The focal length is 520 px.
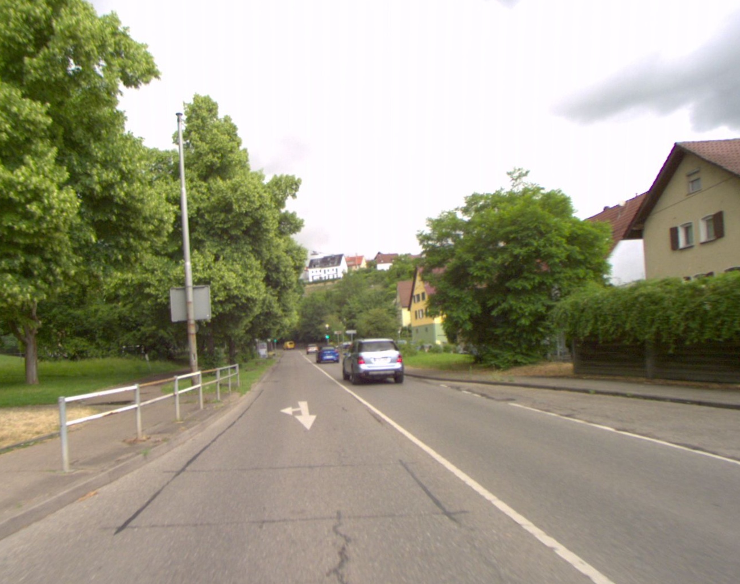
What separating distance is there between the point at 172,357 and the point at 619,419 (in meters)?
50.3

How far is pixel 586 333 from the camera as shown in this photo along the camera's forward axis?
1635 centimetres

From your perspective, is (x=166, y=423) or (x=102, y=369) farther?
(x=102, y=369)

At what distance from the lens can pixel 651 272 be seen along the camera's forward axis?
30.4 metres

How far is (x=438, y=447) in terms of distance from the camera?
26.7ft

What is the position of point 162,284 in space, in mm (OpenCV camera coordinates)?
(-9883, -337, 23414)

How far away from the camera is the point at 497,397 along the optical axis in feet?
48.7

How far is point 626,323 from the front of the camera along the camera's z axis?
1489 cm

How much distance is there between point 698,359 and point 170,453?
1200 centimetres

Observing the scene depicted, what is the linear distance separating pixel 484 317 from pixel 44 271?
16.6m

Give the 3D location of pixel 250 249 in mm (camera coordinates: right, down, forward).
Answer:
(-6165, -2116, 25720)

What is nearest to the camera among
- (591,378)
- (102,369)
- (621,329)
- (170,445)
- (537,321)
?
(170,445)

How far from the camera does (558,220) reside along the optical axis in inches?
814

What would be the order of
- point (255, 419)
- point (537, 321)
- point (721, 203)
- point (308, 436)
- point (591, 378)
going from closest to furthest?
point (308, 436) < point (255, 419) < point (591, 378) < point (537, 321) < point (721, 203)

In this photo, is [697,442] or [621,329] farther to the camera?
[621,329]

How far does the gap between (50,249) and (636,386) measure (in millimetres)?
14062

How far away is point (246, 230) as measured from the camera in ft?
82.2

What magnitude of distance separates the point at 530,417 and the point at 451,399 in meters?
3.91

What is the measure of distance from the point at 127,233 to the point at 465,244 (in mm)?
13285

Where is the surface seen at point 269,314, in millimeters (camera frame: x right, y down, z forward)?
(-7100, 1554, 34719)

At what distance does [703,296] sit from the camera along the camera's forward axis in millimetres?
12961

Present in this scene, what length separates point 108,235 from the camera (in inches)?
424

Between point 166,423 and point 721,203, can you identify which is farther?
point 721,203
